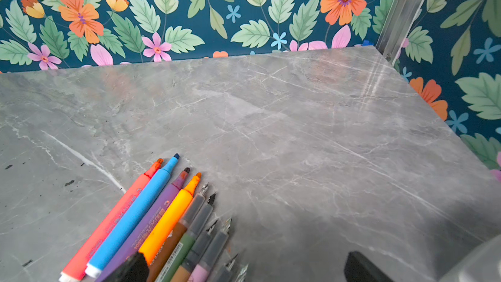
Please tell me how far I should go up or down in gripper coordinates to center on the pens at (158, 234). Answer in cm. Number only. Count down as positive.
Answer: 5.5
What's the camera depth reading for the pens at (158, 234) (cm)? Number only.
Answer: 17.5
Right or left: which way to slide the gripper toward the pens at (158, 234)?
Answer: left
